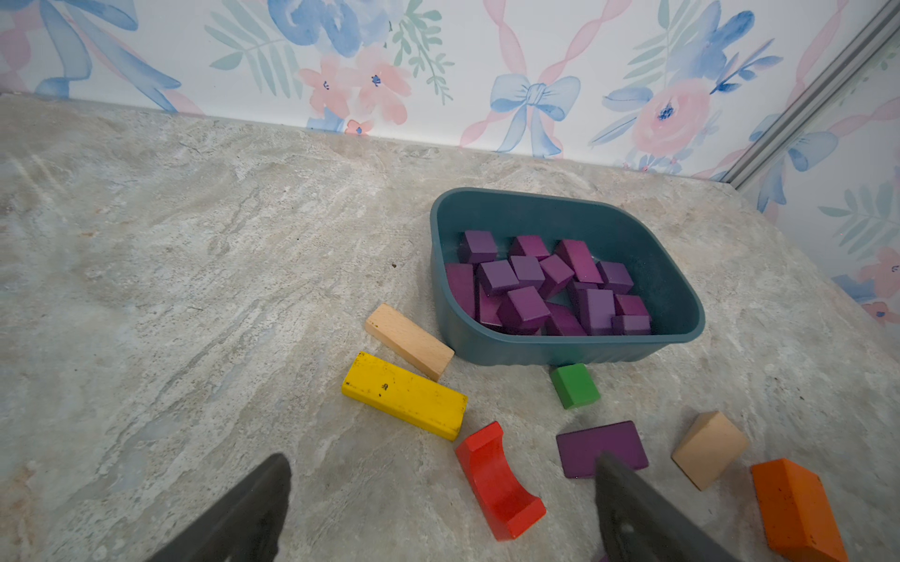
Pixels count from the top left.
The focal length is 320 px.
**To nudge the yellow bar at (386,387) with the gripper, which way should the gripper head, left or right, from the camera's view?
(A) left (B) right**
A

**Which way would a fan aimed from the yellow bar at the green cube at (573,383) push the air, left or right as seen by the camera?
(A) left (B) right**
B

